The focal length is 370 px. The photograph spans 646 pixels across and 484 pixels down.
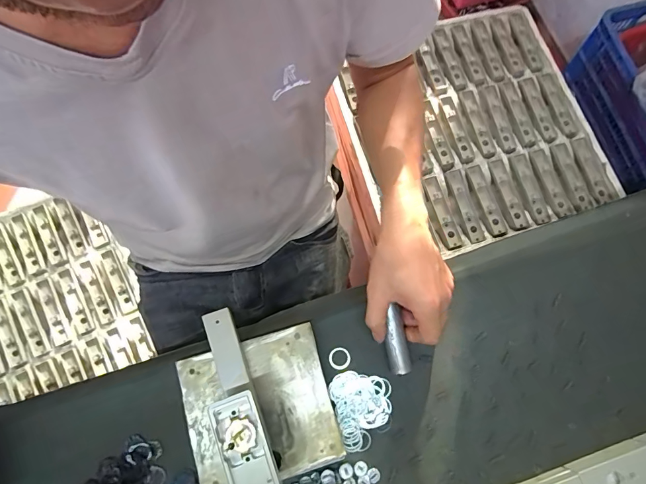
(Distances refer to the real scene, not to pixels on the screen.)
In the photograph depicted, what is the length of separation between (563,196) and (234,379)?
2.305 feet

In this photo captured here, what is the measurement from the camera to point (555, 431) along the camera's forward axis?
408mm

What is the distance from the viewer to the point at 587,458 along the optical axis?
380 millimetres

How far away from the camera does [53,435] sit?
1.370ft

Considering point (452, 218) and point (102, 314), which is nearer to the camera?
point (452, 218)

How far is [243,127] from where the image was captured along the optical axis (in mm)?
329

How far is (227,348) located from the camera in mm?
397

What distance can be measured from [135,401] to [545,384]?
0.48 m

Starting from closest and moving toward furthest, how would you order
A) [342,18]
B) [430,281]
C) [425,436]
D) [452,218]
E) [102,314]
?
[342,18], [430,281], [425,436], [452,218], [102,314]

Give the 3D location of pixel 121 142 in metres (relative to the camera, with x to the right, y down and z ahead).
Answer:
(-0.147, -0.072, 0.290)

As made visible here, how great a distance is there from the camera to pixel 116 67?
235 mm

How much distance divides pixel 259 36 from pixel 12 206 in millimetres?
934

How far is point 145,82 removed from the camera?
0.25 metres

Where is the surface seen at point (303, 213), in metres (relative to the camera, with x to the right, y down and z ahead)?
(-0.027, -0.041, 0.561)

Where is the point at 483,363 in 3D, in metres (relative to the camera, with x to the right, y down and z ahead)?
(0.195, 0.148, 0.422)

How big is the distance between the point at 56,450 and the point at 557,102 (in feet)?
3.34

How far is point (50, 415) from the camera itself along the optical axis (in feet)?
1.39

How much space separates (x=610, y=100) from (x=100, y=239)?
1.31m

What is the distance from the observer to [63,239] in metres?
0.91

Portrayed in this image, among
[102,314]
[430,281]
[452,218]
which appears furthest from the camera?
[102,314]

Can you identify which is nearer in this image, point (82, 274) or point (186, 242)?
point (186, 242)

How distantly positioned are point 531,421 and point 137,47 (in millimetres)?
515

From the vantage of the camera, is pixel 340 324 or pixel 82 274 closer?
pixel 340 324
